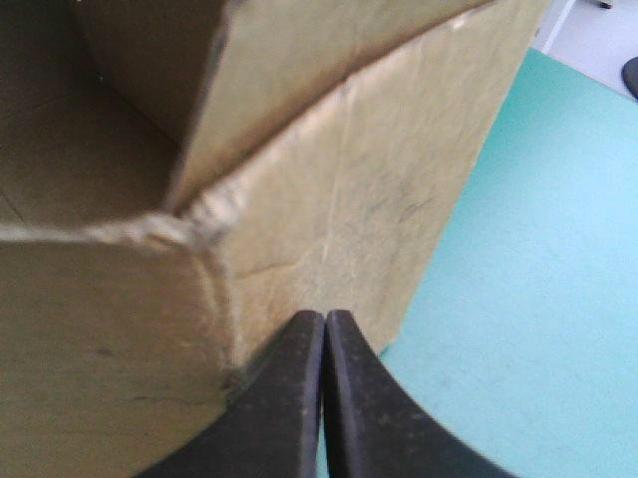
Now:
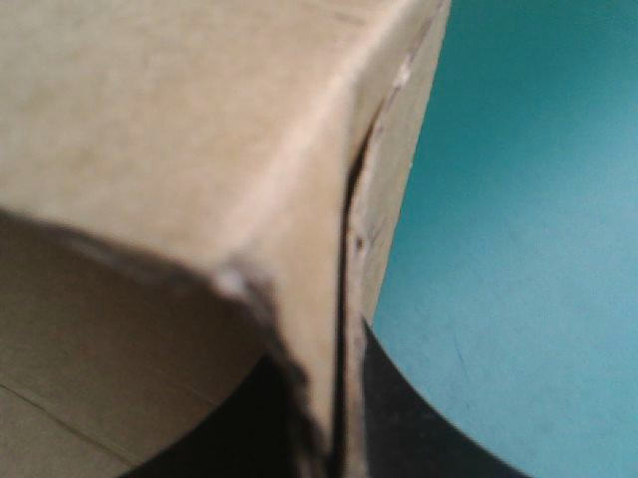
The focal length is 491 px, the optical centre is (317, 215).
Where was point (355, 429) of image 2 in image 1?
on the gripper
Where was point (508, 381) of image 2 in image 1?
[404, 337]
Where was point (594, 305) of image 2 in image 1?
[472, 264]
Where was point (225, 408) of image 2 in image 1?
on the gripper
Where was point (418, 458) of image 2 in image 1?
on the gripper
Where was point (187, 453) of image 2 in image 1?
on the gripper
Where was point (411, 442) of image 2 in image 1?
on the gripper
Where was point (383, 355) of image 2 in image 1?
on the gripper
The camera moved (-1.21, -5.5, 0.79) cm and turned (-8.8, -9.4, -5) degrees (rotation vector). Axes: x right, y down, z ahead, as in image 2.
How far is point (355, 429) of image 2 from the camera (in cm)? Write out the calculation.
Match in image 1: it moves with the camera, so can't triangulate
Estimated depth ≈ 7.2 cm
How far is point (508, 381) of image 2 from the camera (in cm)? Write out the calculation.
Match in image 1: (404, 337)
Lens distortion: small
Without the rotation = (404, 337) rotated by (8.8, 9.4, 5) degrees = (479, 273)
Parallax in y = 273 − 381 = -108 px
Pixels from centre = 273 − 215 = 58 px
Depth = (focal length × move down − pixels from centre × move ahead) / parallax = (491 × (-5.5) − 58 × 0.79) / (-108) = (-2700.5 − 45.82) / (-108) = -2746.32 / (-108) = 25.4 cm
